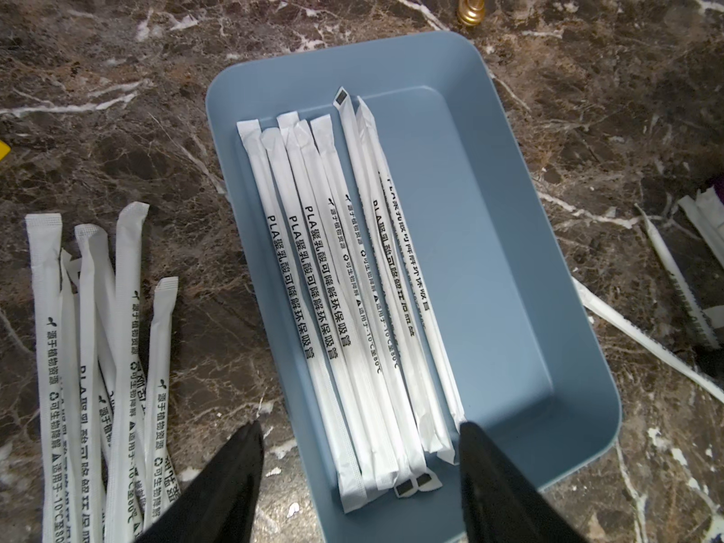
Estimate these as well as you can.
- Where along the depth axis is the storage box at (x=491, y=245), counting from the camera (centimetres)?
- 23.4 centimetres
- Which is farther from the spot the photo was taken from, pixel (x=468, y=27) or pixel (x=273, y=154)?
- Pixel (x=468, y=27)
- Give me the direct distance from the storage box at (x=491, y=245) to pixel (x=273, y=154). Report lengths in centimetres.
- 17.1 centimetres
- What's the camera depth reading for pixel (x=600, y=149) (centimetres)?
- 27.3 centimetres
- Estimate depth: pixel (x=373, y=98). Report lengths in centimetres.
- 23.5 centimetres
- From where this photo was taken, how far away is pixel (x=62, y=135) (centimetres)?
- 18.9 centimetres
